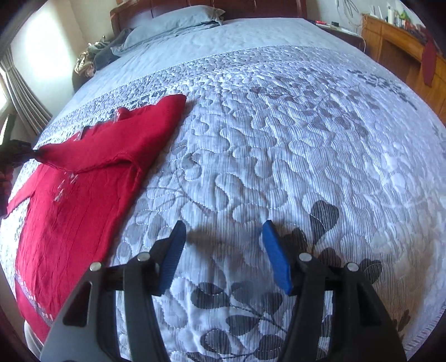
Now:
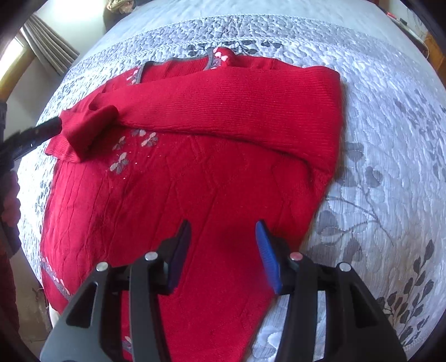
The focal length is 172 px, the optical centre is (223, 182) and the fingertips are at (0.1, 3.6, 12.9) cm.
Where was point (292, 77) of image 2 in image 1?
[150, 114]
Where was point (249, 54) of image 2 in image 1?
[140, 107]
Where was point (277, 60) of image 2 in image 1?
[152, 104]
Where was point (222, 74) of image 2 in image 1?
[113, 127]
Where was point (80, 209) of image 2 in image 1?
[37, 228]
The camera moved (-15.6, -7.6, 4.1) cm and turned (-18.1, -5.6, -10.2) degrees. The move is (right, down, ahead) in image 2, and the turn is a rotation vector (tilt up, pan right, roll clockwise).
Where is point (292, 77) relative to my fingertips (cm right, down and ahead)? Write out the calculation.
Match in image 1: (150, 114)
Lens distortion: too large to triangulate
Estimated depth ~ 16.8 cm
Right of the camera ~ 8.4 cm
Down from the camera ~ -12.8 cm
From the fingertips = (right, down, depth) - fingertips = (8.4, -12.8, 16.8) - (0.1, 3.6, 12.9) = (8.3, -16.4, 3.9) cm
Would the fingertips close on that exact spot? no
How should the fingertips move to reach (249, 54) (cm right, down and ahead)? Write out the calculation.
Match in image 1: (140, 107)
Lens distortion: too large to triangulate
Estimated depth ~ 22.2 cm
Right of the camera ~ 4.2 cm
Down from the camera ~ -21.1 cm
From the fingertips = (right, down, depth) - fingertips = (4.2, -21.1, 22.2) - (0.1, 3.6, 12.9) = (4.1, -24.7, 9.3) cm
Would the fingertips close on that exact spot? no
